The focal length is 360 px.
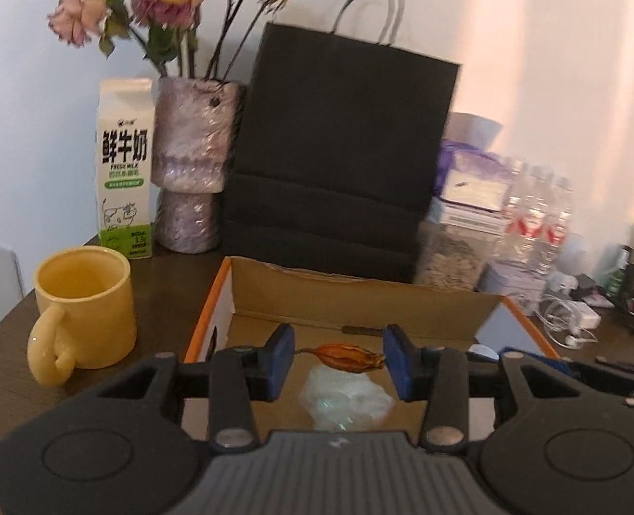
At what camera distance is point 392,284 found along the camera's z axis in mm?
382

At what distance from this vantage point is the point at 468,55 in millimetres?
471

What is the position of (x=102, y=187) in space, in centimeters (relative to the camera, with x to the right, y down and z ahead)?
(-26.6, -8.3, 38.1)

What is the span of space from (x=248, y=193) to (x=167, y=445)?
1.396 ft

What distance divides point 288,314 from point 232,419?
1.078ft

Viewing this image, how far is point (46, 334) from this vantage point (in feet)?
0.690

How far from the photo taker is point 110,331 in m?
0.270

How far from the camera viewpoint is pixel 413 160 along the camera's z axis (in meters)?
0.431

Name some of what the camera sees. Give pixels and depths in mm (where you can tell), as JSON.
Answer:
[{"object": "black paper bag", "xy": [343, 154], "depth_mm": 436}, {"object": "milk carton", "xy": [123, 174], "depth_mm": 391}, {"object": "dried orange flower bud", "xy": [348, 356]}, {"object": "yellow mug", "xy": [85, 303], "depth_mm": 241}, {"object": "open cardboard box", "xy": [367, 303], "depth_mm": 392}, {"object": "crumpled clear wrapper", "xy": [345, 397]}]

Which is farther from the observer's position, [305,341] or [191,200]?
[191,200]

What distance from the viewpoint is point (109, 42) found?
0.317 meters

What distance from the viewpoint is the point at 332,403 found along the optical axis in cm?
23.8

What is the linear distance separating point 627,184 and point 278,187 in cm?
72.8

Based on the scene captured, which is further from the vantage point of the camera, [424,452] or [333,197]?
[333,197]

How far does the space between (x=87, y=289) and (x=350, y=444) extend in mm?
348

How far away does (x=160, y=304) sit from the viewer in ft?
1.251

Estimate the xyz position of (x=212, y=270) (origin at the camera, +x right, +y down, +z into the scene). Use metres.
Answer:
(-0.142, 0.018, 0.471)

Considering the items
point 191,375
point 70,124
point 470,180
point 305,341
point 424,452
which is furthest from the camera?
point 70,124
